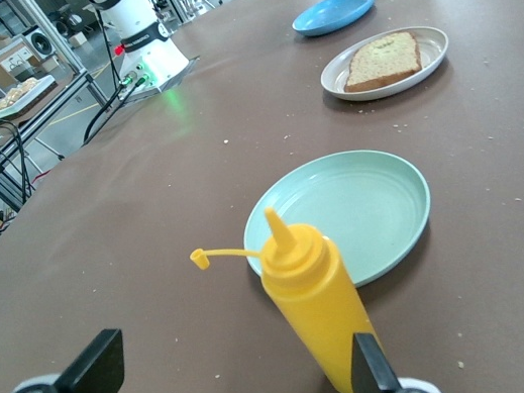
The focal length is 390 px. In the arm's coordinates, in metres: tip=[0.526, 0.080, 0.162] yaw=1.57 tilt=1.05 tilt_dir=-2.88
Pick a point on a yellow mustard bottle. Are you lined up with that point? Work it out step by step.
Yellow mustard bottle: pixel (315, 308)
Where the gripper would land if lowered vertically: below the picture
Error right in the picture ≈ 0.021 m
Error up in the picture ≈ 0.037 m
Picture right, in the arm's axes = (cos(yaw), sin(yaw)) = (cos(1.57), sin(1.57)) = (0.001, 1.000)
Picture up, in the arm's axes = (-sin(yaw), cos(yaw)) = (-1.000, 0.001)
Move = error right · picture right + error up · picture up = 0.021 · (0.001, 1.000) + 0.037 · (-1.000, 0.001) = (-0.037, 0.021) m
Goal = tip + move = (0.526, 0.080) + (-0.037, 0.021) = (0.489, 0.101) m
Distance to move = √((-0.037)² + 0.021²) = 0.043 m
Lined up (within 0.02 m)? 0.043 ≥ 0.02, so no
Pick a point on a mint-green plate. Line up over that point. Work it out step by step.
Mint-green plate: pixel (345, 208)
Where the gripper would land if lowered vertically: below the picture
Error right in the picture ≈ 0.035 m
Error up in the picture ≈ 0.237 m
Picture right, in the arm's axes = (cos(yaw), sin(yaw)) = (cos(1.57), sin(1.57)) = (0.001, 1.000)
Picture up, in the arm's axes = (-sin(yaw), cos(yaw)) = (-1.000, 0.001)
Move = error right · picture right + error up · picture up = 0.035 · (0.001, 1.000) + 0.237 · (-1.000, 0.001) = (-0.237, 0.035) m
Goal = tip + move = (0.526, 0.080) + (-0.237, 0.035) = (0.289, 0.115) m
Distance to move = √((-0.237)² + 0.035²) = 0.240 m
Lined up to begin with (within 0.02 m)? 0.240 ≥ 0.02, so no
